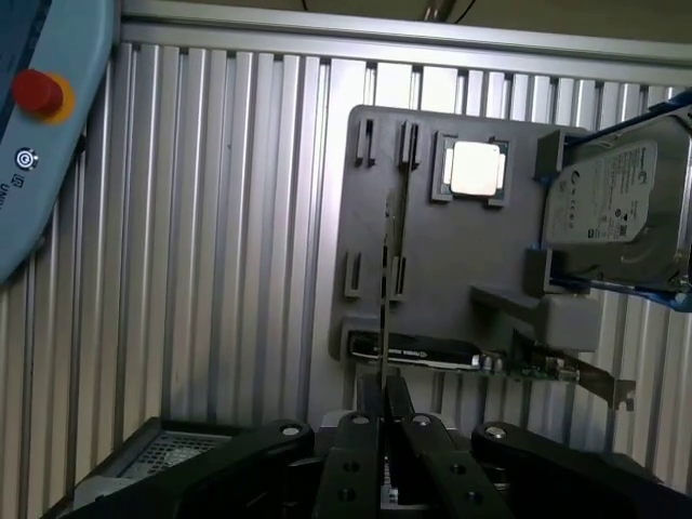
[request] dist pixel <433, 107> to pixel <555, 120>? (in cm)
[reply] 10.8 centimetres.
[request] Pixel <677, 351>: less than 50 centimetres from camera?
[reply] Yep.
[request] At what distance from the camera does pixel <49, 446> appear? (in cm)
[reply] 36.4 centimetres.
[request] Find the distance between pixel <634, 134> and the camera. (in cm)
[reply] 25.6 centimetres.
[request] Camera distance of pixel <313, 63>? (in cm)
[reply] 36.0 centimetres.
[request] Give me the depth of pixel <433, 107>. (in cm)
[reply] 36.1 centimetres.
